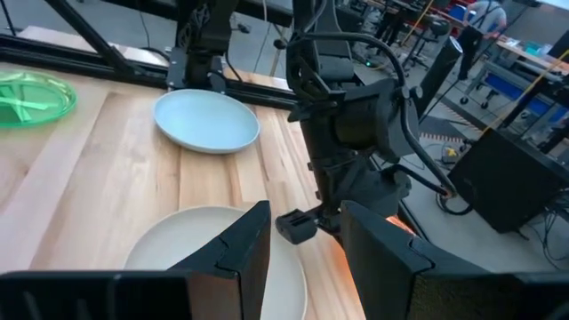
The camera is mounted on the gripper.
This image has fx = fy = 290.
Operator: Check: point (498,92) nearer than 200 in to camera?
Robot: yes
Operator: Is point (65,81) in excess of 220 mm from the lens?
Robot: yes
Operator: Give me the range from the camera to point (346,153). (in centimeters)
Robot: around 32.1 cm
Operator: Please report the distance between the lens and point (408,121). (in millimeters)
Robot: around 275 mm
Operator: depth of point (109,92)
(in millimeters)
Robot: around 535 mm
